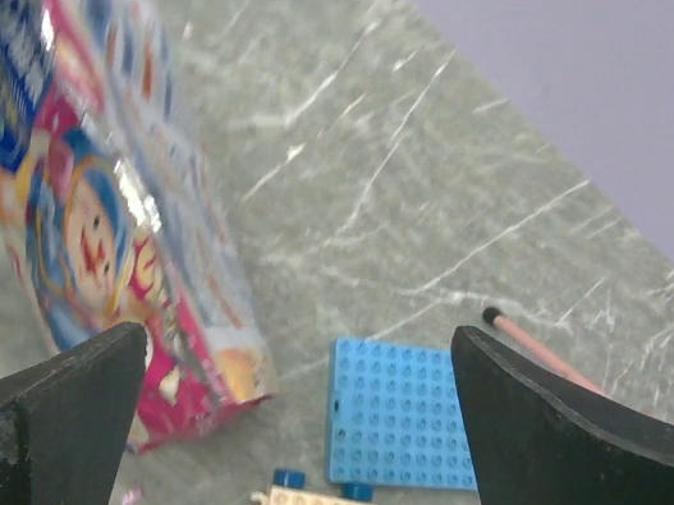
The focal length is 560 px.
<question>Pixel column 47, row 292 is how far from the camera? (in centimeters)</question>
<answer>about 33.0 centimeters</answer>
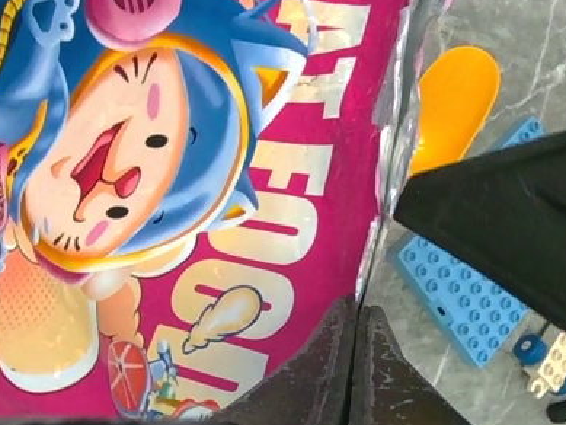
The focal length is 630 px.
<question>Pixel column 214, row 9 is how far from the camera? (in centimeters)</question>
<answer>about 17.4 centimeters</answer>
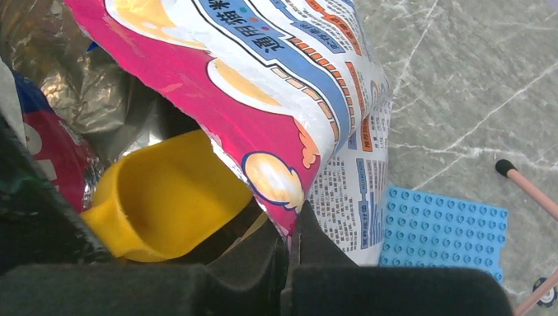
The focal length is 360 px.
<question>Pixel column 451, row 4 is how far from the camera? (in centimeters)</question>
<answer>about 48.4 centimeters</answer>
